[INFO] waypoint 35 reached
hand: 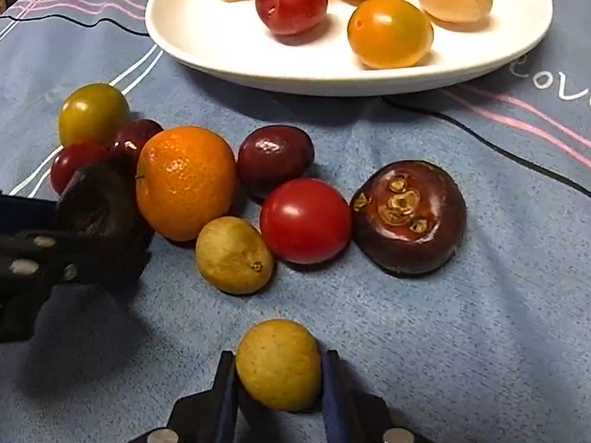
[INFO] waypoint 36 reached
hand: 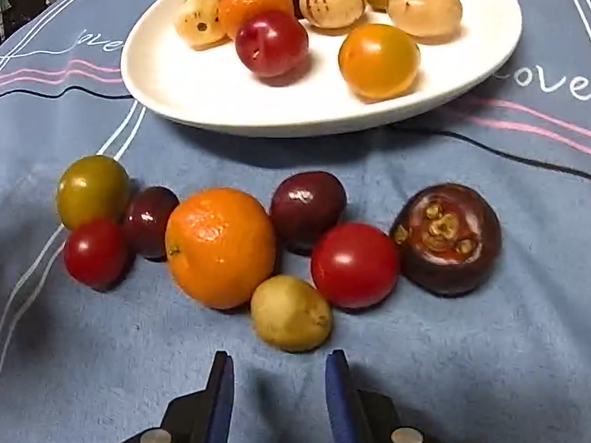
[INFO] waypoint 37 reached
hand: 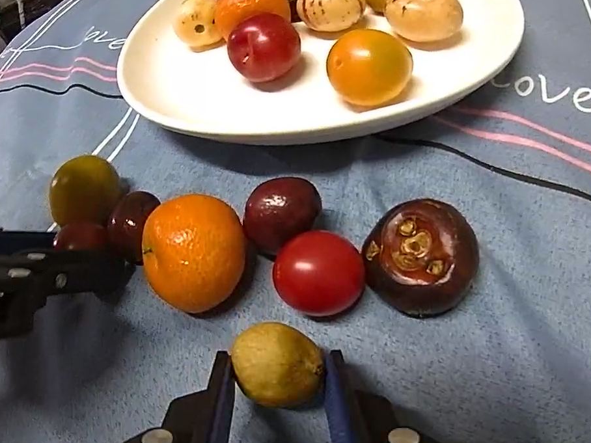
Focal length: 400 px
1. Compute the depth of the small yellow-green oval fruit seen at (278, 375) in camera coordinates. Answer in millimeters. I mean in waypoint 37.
106
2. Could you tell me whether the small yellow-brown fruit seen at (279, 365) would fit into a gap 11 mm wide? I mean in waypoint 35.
Nope
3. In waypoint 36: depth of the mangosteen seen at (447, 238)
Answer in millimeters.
132
